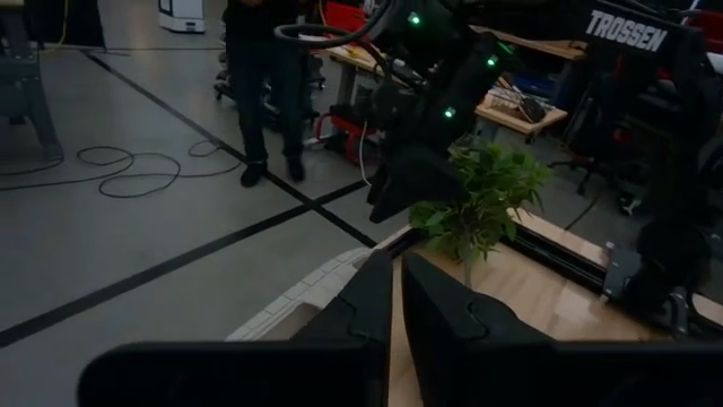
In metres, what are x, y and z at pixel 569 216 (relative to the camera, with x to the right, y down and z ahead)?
(1.629, 0.077, 2.872)

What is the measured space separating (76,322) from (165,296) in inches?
11.68

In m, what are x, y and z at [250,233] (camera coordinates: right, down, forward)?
(-0.600, 0.141, 1.928)

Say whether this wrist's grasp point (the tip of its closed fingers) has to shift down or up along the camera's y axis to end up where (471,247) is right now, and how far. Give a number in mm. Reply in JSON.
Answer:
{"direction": "down", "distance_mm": 47}

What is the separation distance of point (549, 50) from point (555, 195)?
1425 mm

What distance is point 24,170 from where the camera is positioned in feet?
6.372

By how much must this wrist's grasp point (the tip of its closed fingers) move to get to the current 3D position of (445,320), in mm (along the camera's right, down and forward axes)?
(5, 2, -43)

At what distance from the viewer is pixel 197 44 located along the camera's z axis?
4.651m

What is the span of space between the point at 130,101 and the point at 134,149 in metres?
0.860

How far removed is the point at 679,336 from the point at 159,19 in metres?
6.302

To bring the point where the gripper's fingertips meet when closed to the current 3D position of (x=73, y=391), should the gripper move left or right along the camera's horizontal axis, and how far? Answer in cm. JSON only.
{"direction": "left", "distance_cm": 92.2}

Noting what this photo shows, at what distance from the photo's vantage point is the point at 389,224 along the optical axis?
2.263m

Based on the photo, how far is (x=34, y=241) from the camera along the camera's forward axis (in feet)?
5.180

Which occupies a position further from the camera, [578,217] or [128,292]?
[578,217]

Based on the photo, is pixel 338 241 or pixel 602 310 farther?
pixel 338 241

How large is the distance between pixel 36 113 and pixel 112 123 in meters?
0.666

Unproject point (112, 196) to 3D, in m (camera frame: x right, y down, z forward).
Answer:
(-1.342, -0.057, 1.931)

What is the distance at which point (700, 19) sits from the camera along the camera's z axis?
284.6 cm

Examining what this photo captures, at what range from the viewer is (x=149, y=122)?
105.50 inches

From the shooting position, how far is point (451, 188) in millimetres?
309

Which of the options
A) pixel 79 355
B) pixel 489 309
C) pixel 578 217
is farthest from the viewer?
pixel 578 217

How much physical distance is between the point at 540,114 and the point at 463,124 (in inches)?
71.44

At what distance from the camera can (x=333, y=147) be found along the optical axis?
296.2 cm

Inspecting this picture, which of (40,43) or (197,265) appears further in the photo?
(40,43)

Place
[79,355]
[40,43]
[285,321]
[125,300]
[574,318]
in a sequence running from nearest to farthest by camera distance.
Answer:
1. [285,321]
2. [574,318]
3. [79,355]
4. [125,300]
5. [40,43]

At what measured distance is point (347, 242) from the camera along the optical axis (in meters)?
2.029

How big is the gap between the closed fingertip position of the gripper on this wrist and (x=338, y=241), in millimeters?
1927
